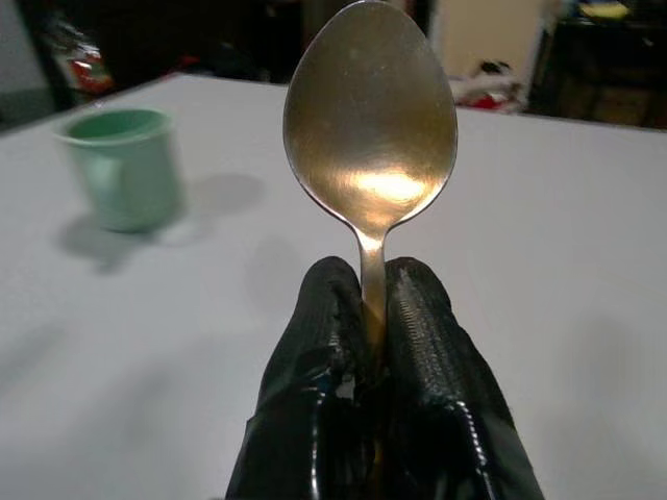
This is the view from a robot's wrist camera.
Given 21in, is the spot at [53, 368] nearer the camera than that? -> yes
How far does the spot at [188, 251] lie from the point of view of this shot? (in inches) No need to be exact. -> approx. 13in
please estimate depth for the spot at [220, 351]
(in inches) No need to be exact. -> approx. 10in
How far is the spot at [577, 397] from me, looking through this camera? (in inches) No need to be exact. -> approx. 9in
